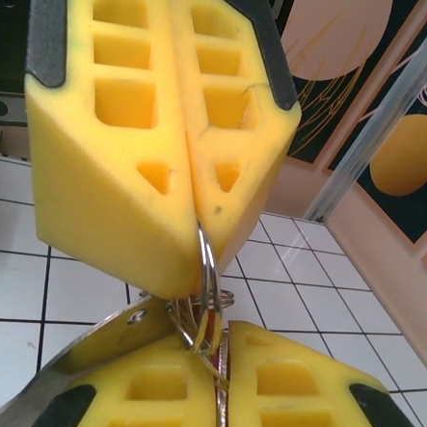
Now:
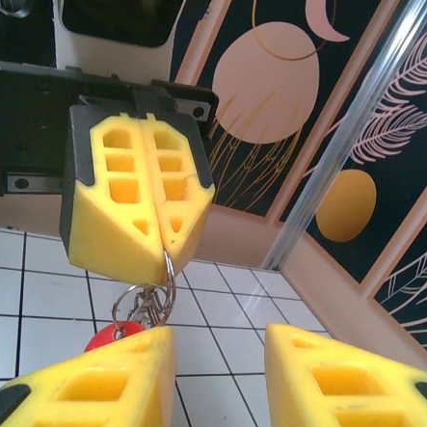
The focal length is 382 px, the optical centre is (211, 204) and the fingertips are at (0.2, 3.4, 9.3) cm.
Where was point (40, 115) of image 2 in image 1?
out of view
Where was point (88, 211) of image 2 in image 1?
[48, 139]
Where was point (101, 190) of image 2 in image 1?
[78, 98]
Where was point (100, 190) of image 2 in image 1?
[76, 98]
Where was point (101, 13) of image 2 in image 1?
out of view
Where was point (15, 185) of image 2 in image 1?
out of view
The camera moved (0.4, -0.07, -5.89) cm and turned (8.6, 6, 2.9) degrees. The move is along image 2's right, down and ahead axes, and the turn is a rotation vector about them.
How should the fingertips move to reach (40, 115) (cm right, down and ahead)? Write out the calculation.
Same point in image 1: out of view, so can't triangulate
Depth by eye ≈ 15.6 cm
Right of the camera = (x − centre x) × depth / focal length = (40 − 211) × 15.6 / 382 = -7.0 cm
Down from the camera = (y − centre y) × depth / focal length = (115 − 204) × 15.6 / 382 = -3.6 cm
Offset = (right, down, depth) − fingertips = (-7.0, -3.6, 15.6) − (0.2, 3.4, 9.3) = (-7.2, -7.0, 6.3) cm
Is that point where the fingertips would close? no
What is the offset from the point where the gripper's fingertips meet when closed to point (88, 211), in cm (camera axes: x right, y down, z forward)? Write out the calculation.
Same point in image 1: (48, 139)
Lens distortion: small
With the camera's turn undone = (48, 139) rotated by (-8.6, -6, -2.9) degrees = (-1, 205)
Disparity in x = -1 − 88 = -89 px
Pixels from centre = -1 − 211 = -212 px
Depth = (focal length × move right − pixels from centre × move ahead) / disparity = (382 × 0.4 − (-212) × (-5.89)) / (-89) = (152.8 − 1248.68) / (-89) = -1095.88 / (-89) = 12.3 cm
Right of the camera = (x − centre x) × depth / focal length = (88 − 211) × 12.3 / 382 = -4.0 cm
Down from the camera = (y − centre y) × depth / focal length = (211 − 204) × 12.3 / 382 = 0.2 cm
Offset = (right, down, depth) − fingertips = (-4.0, 0.2, 12.3) − (0.2, 3.4, 9.3) = (-4.2, -3.2, 3.0) cm
Is that point where the fingertips would close? no
